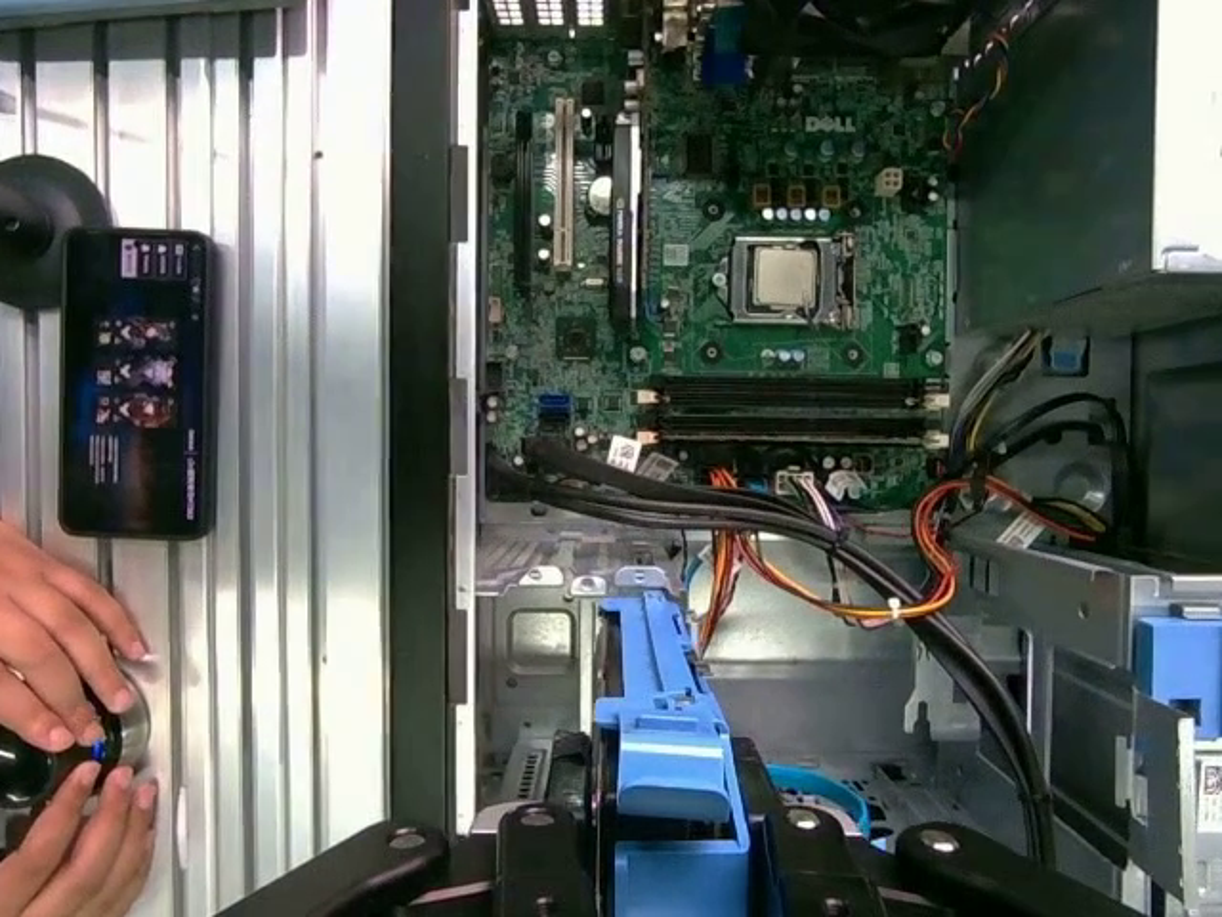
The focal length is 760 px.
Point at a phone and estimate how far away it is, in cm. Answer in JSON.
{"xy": [138, 453], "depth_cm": 40.3}
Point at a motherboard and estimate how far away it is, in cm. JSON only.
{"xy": [715, 277], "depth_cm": 39.2}
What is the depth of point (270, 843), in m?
0.422
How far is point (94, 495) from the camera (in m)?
0.403
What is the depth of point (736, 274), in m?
0.392
